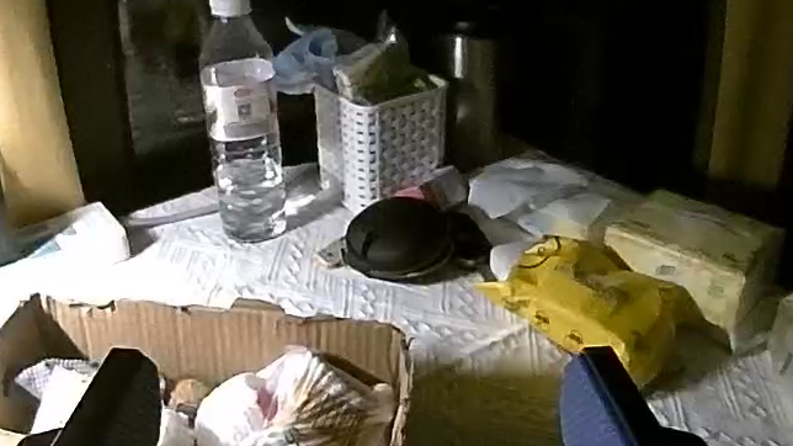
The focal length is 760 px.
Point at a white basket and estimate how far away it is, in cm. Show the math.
Pixel: (373, 149)
Edges: (317, 150), (444, 139)
Apparent size = √((444 - 317)² + (150 - 139)²) = 127 px
True size ≈ 12.1 cm
Depth = focal length · true size / apparent size = 760 · 12.1 / 127 = 72.4 cm
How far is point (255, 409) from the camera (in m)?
0.408
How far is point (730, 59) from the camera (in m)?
0.840
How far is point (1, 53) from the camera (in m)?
0.544
